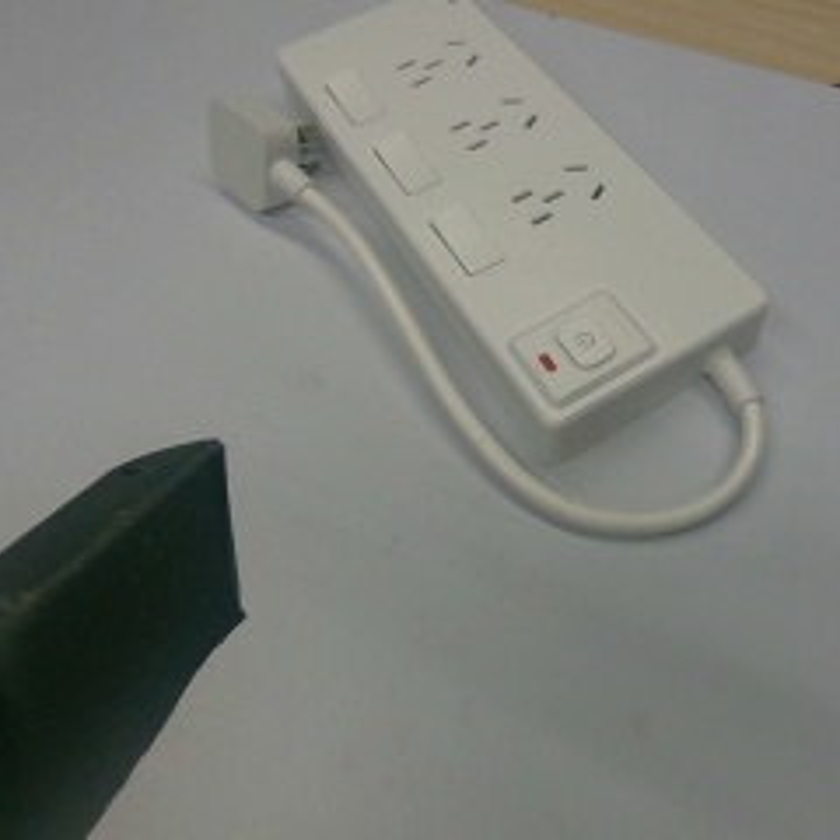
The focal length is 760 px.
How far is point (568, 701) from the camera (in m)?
0.209
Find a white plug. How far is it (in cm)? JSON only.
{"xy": [257, 138], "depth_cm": 27.7}
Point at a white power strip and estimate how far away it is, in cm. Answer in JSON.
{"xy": [593, 295], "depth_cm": 24.4}
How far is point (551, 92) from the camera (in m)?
0.292
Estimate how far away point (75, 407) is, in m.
0.264
